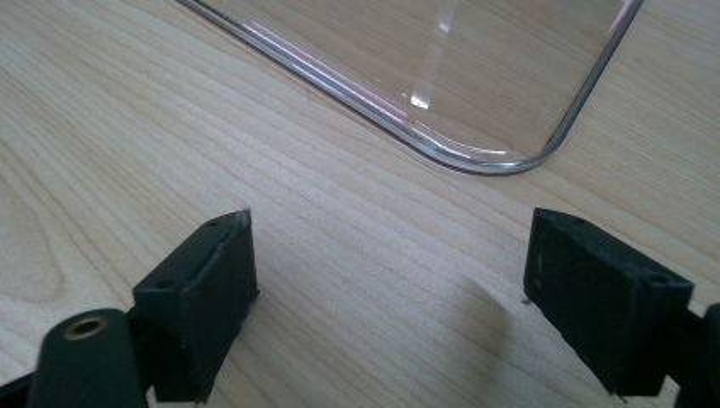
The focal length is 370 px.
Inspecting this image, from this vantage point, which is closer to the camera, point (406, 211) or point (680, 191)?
point (406, 211)

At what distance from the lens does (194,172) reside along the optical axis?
4.84 inches

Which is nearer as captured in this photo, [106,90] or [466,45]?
[106,90]

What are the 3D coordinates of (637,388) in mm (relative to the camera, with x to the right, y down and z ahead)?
(50, 33, 66)

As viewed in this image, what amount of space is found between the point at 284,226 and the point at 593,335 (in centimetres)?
8.5

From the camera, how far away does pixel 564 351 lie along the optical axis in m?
0.108

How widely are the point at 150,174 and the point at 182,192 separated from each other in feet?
0.043

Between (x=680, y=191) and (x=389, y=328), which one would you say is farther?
(x=680, y=191)

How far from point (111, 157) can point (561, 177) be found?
16.2 cm

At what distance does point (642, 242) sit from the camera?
13.2cm

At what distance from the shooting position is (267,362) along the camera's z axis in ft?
0.317

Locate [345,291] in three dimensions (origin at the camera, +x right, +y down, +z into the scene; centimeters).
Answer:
(-0.4, 2.6, 10.9)

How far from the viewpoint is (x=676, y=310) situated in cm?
6.1

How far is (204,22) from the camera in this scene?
0.162 meters

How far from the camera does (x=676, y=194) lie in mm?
146

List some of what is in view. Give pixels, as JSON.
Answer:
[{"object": "flat clear plastic lid", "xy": [476, 77]}]

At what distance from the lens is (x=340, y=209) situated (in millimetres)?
123
